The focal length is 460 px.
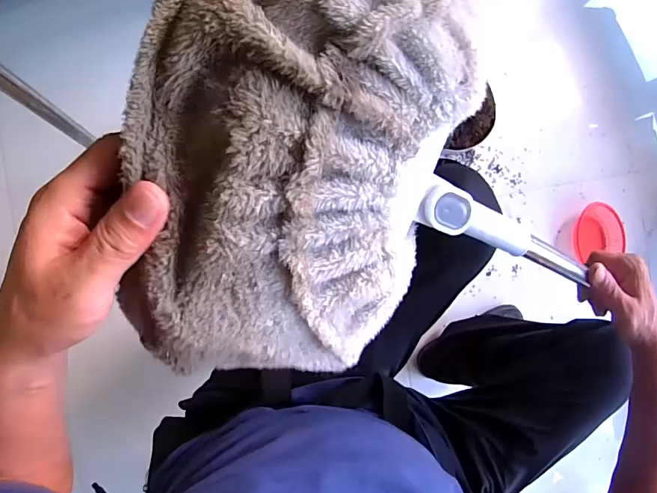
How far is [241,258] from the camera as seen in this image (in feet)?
0.668

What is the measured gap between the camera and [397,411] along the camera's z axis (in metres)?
0.475

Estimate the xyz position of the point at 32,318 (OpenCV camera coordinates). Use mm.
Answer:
(-135, 32, 178)

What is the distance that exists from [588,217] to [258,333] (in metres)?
0.932

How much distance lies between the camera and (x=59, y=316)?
18.1cm

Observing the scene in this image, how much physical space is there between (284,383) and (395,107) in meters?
0.332

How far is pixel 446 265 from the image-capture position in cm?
44.7

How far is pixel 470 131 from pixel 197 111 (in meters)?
0.824

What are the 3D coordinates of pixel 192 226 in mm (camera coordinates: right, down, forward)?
(-61, -9, 200)

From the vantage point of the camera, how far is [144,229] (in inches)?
7.32

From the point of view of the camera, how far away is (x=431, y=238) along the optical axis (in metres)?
0.405

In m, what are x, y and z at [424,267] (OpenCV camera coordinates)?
(0.092, 0.018, 0.430)

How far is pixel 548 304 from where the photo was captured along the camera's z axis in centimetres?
97.5

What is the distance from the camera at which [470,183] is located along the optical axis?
50.3 centimetres

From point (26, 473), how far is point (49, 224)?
0.669 ft

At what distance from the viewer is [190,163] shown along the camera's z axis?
196 millimetres
